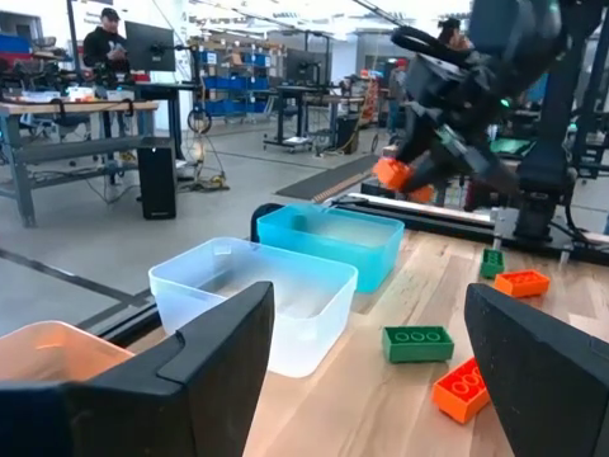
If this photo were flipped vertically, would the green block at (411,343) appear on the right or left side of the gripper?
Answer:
right
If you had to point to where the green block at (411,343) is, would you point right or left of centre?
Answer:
right
